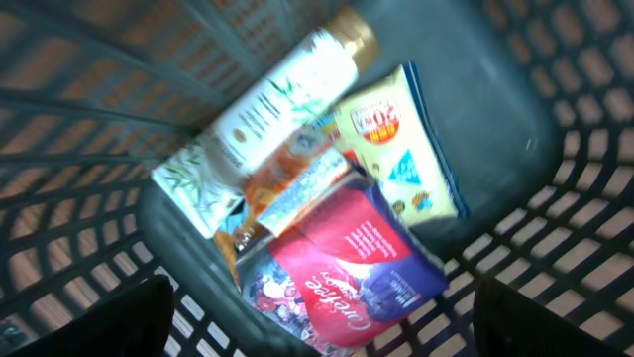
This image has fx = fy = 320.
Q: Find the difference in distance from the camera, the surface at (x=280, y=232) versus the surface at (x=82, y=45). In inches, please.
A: 4.3
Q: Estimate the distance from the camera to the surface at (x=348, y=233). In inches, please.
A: 8.5
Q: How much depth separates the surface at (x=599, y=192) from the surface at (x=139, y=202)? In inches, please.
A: 1.8
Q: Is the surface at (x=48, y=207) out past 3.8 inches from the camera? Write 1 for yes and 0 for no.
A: 1
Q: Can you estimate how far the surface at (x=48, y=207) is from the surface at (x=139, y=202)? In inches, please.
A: 3.7
